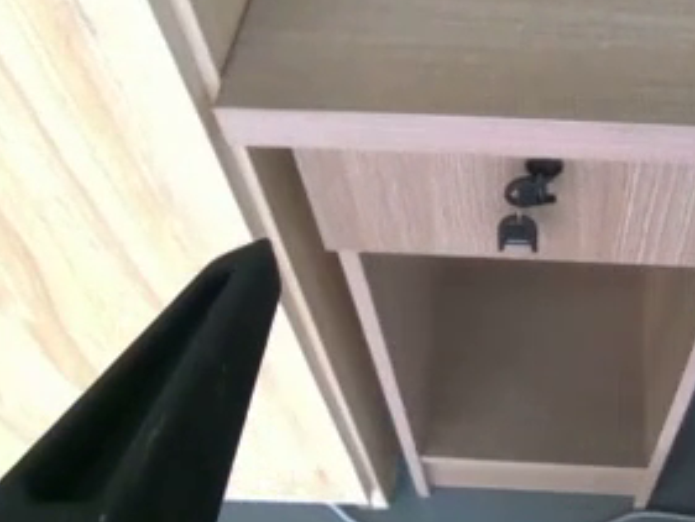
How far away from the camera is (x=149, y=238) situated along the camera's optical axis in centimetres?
55.6

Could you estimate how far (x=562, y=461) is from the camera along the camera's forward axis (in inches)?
34.99

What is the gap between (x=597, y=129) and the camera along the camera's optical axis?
40.3 centimetres

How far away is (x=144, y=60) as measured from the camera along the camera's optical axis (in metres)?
0.430

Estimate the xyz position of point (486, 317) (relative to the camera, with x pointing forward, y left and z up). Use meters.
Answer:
(1.006, -0.172, -0.073)

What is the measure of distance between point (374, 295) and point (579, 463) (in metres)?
0.398

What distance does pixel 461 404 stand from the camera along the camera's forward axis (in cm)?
94.2

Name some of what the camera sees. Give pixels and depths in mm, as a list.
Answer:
- drawer [651, 209]: 467 mm

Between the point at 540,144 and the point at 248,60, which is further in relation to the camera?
the point at 248,60

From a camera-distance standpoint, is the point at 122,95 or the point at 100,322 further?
the point at 100,322

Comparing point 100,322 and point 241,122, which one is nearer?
point 241,122

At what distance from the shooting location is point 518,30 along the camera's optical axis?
17.63 inches

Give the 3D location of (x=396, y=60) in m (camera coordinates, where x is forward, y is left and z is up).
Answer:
(0.447, -0.028, 0.107)

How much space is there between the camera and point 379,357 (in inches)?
27.72

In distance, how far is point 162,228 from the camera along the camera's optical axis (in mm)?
546

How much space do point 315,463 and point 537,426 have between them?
0.259m

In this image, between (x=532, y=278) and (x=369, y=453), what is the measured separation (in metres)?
0.326

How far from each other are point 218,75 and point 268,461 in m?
0.497
